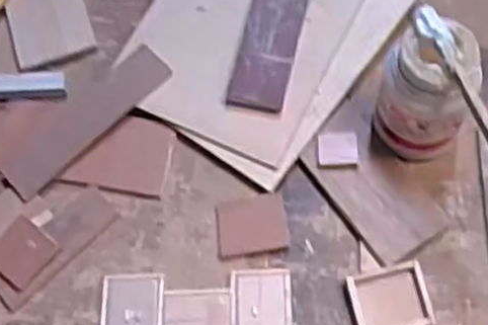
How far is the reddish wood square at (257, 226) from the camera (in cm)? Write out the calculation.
Endpoints: (217, 233), (287, 220)
Actual size ≈ 6.2 cm
Size in pixels = √((287 − 217)² + (233 − 220)²) = 71 px
Focal length ≈ 730 px
Distance = focal length × actual size ÷ size in pixels = 730 × 6.2 ÷ 71 = 63.7 cm
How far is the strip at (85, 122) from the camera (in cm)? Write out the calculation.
Endpoints: (7, 183), (154, 54)
Actual size ≈ 17.9 cm
Size in pixels = √((154 − 7)² + (183 − 54)²) = 196 px
Distance = focal length × actual size ÷ size in pixels = 730 × 17.9 ÷ 196 = 66.7 cm
